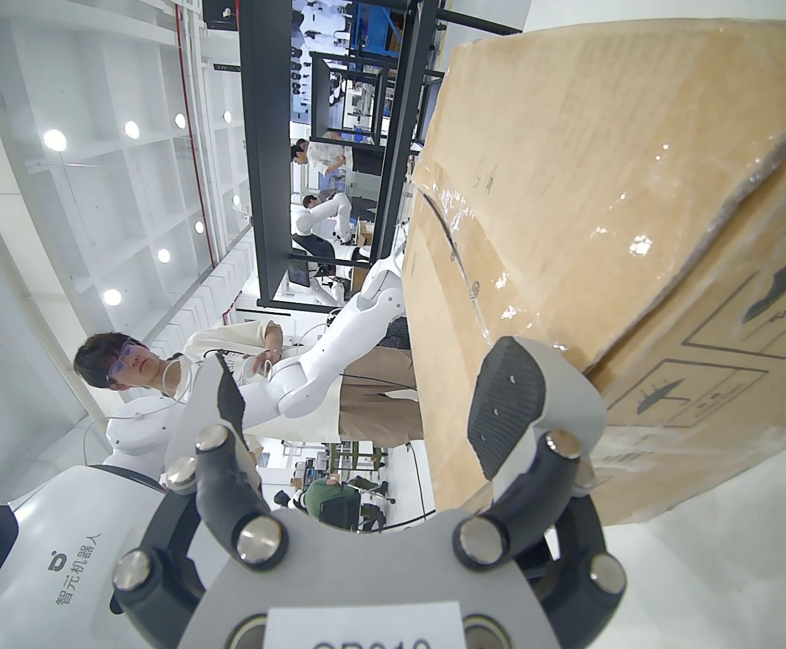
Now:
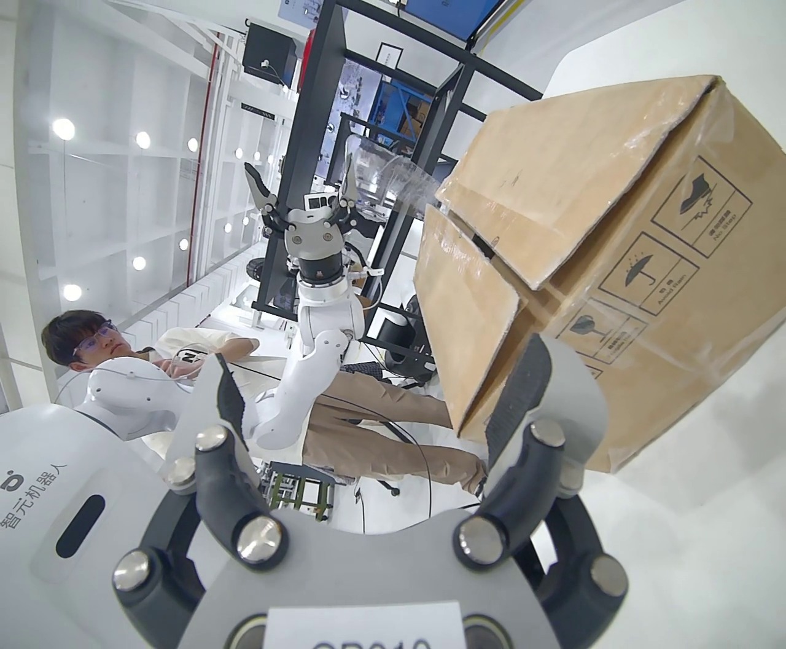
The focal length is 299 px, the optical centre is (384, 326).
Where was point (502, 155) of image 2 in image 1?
[469, 130]
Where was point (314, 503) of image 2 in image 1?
[370, 453]
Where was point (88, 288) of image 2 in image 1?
[125, 290]
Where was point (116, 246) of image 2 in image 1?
[138, 243]
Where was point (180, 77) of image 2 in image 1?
[149, 52]
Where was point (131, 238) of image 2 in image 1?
[150, 232]
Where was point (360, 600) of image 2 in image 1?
on the gripper
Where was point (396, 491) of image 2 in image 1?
hidden
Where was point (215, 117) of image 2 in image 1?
[195, 83]
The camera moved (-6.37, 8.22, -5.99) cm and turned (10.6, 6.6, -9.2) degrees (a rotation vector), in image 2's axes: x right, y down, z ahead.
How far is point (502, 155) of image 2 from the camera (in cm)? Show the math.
In image 1: (469, 130)
Lens distortion: too large to triangulate
Estimated depth ≈ 27.6 cm
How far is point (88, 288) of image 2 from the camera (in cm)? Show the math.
In image 1: (125, 290)
Lens distortion: too large to triangulate
Estimated depth ≈ 376.2 cm
